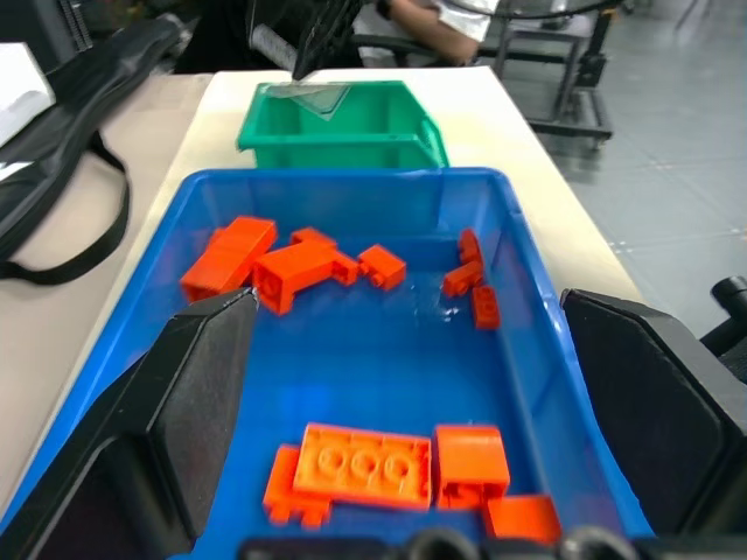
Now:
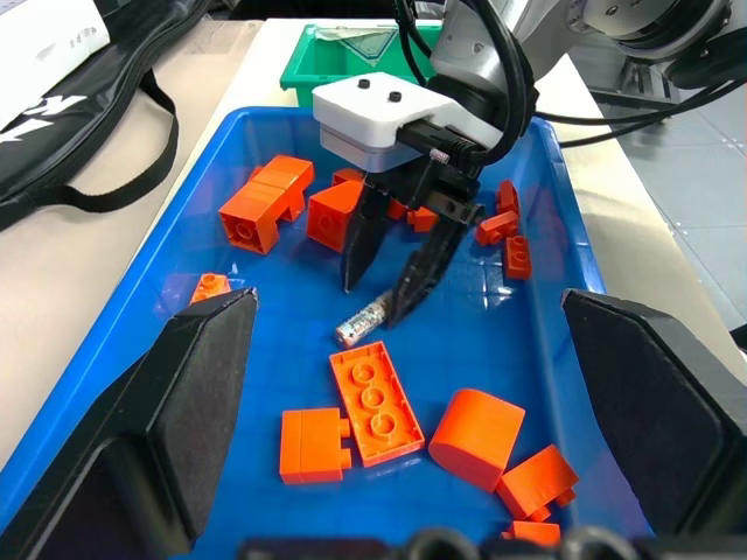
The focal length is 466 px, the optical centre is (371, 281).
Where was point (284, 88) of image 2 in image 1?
[242, 149]
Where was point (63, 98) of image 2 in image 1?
[6, 165]
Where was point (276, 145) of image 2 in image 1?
[235, 207]
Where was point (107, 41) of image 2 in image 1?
[51, 102]
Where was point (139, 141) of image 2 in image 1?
[89, 207]
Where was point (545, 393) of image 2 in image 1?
[527, 446]
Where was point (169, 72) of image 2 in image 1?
[118, 131]
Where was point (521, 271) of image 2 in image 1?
[490, 321]
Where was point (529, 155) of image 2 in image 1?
[487, 205]
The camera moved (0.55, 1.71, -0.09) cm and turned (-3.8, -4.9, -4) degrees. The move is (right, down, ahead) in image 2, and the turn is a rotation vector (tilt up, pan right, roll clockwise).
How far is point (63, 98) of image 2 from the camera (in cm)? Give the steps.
In image 1: (6, 165)
Lens distortion: small
Without the rotation = (6, 165) rotated by (3.8, 4.9, 4) degrees = (69, 117)
Disparity in y = 117 - 98 = 19 px
Pixels from centre = 117 - 281 = -164 px
Depth = (focal length · move down - pixels from centre · move ahead) / disparity = (466 · 1.71 - (-164) · (-0.09)) / 19 = (796.86 - 14.76) / 19 = 782.1 / 19 = 41.2 cm
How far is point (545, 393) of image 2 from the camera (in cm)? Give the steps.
In image 1: (527, 446)
Lens distortion: small
Without the rotation = (527, 446) rotated by (3.8, 4.9, 4) degrees = (558, 428)
Disparity in y = 428 - 393 = 35 px
Pixels from centre = 428 - 281 = 147 px
Depth = (focal length · move down - pixels from centre · move ahead) / disparity = (466 · 1.71 - 147 · (-0.09)) / 35 = (796.86 - (-13.23)) / 35 = 810.09 / 35 = 23.1 cm
